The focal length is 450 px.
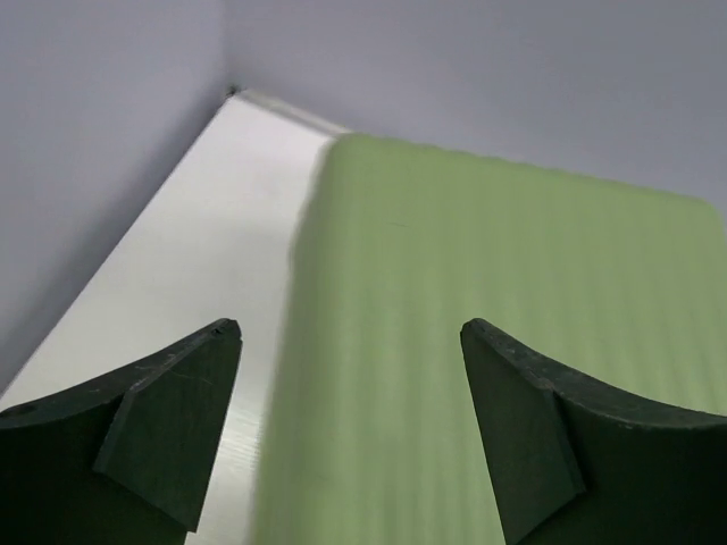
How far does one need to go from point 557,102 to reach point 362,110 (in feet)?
0.873

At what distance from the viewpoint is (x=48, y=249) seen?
18.62 inches

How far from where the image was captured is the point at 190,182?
59.3 cm

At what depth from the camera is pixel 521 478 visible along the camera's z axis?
0.098 metres

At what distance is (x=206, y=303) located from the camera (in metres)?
0.522

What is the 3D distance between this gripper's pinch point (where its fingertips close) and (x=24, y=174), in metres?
0.418

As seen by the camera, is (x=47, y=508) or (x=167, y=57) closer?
(x=47, y=508)

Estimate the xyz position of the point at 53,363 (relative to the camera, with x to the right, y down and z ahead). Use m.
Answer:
(-0.326, 0.089, 0.459)

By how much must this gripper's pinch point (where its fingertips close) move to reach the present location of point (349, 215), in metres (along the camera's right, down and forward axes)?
(-0.007, -0.063, 0.175)

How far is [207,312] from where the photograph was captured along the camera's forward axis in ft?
1.697

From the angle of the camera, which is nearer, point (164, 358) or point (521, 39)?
point (164, 358)

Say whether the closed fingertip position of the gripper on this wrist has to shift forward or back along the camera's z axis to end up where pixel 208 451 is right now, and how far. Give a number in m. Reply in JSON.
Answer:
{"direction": "back", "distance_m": 0.023}

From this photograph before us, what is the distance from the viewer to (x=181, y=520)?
108mm

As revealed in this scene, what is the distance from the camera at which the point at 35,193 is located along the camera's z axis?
16.79 inches

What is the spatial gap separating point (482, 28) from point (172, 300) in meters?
0.475

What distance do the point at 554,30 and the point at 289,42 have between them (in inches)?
13.15

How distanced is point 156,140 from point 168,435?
583 mm

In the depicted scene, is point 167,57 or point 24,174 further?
point 167,57

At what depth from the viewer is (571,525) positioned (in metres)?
0.077

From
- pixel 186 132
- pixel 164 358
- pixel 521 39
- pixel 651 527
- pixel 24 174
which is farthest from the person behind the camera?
pixel 186 132

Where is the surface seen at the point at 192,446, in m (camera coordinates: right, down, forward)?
(-0.045, 0.044, 0.115)

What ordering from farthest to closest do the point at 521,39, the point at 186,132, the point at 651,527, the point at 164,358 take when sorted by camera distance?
the point at 186,132 > the point at 521,39 > the point at 164,358 > the point at 651,527

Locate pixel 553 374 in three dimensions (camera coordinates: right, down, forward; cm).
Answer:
(4.0, 2.0, 9.4)

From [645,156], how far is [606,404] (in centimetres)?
62.2

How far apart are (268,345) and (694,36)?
553 mm

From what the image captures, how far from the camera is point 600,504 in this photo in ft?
0.218

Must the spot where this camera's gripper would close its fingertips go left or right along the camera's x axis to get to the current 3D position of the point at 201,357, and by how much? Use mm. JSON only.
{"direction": "left", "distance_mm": 39}
